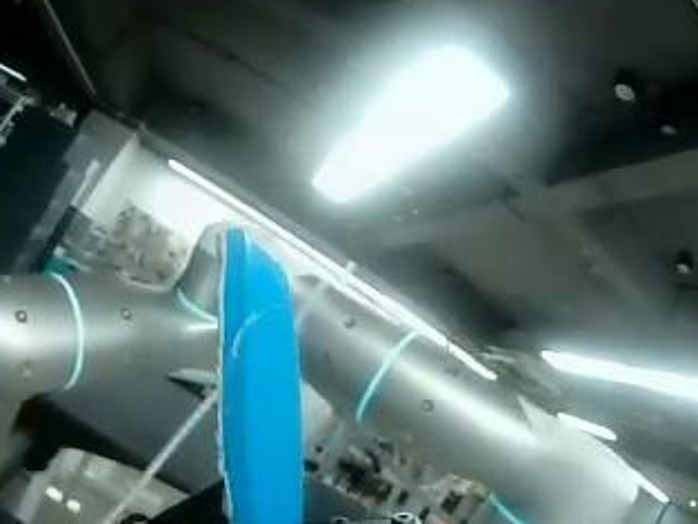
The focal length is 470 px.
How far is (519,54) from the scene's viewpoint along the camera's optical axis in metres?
2.320

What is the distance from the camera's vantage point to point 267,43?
135.45 inches

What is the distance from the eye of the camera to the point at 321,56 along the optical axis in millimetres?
3307

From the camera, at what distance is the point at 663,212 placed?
2608mm

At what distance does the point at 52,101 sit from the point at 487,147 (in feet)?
16.210

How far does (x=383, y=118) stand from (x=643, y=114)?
1481 millimetres

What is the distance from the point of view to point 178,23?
3628mm

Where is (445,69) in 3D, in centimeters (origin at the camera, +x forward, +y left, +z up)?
(187.9, -43.5, 82.3)

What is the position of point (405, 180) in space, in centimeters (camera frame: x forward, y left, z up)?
(422.4, -52.5, 73.6)

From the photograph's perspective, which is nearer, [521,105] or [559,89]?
[559,89]

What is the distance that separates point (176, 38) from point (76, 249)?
9.545ft

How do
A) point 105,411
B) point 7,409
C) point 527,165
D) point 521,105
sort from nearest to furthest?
point 7,409 < point 105,411 < point 521,105 < point 527,165

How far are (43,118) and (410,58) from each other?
85.11 inches

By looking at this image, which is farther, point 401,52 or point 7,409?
point 401,52

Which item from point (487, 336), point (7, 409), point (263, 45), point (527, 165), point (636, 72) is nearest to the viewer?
point (7, 409)

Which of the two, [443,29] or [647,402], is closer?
[443,29]

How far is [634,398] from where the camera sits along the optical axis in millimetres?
4863

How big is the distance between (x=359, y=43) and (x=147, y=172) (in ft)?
13.172

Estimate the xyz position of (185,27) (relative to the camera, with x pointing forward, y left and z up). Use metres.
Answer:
(3.665, 1.365, 2.145)

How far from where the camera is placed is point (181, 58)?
4.183 m

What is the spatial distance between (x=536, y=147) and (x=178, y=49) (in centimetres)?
334.5

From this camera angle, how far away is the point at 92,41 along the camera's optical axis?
12.789 ft

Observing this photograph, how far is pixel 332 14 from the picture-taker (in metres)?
2.743
